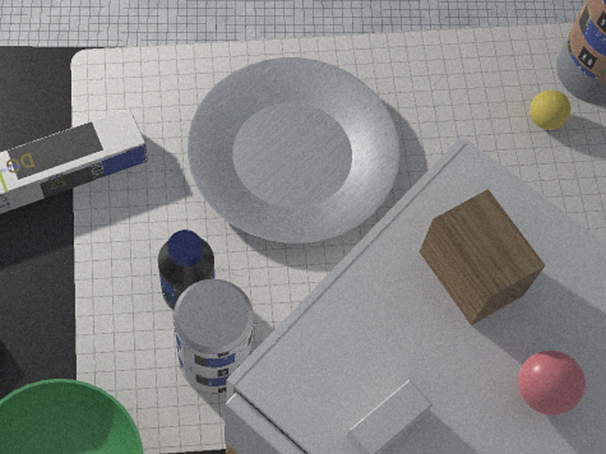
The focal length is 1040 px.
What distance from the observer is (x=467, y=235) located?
2.295 ft

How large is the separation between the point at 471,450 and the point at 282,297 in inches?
13.21

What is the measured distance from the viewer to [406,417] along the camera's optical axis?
678mm

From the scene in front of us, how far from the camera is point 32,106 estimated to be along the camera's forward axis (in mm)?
1064

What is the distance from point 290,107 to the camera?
1.08 m

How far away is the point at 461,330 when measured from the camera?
72.8cm

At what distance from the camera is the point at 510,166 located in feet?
3.51

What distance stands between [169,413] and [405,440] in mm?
308

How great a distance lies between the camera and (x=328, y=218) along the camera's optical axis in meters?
1.02

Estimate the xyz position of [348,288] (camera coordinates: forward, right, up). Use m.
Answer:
(0.736, 0.032, -0.044)

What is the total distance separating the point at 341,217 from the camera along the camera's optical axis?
3.331ft

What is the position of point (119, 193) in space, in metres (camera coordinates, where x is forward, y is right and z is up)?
(1.026, -0.182, 0.034)

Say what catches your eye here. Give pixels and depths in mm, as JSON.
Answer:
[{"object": "box", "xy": [46, 167], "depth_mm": 990}, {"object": "ball", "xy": [550, 110], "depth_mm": 1058}, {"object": "block", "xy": [480, 256], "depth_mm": 693}]
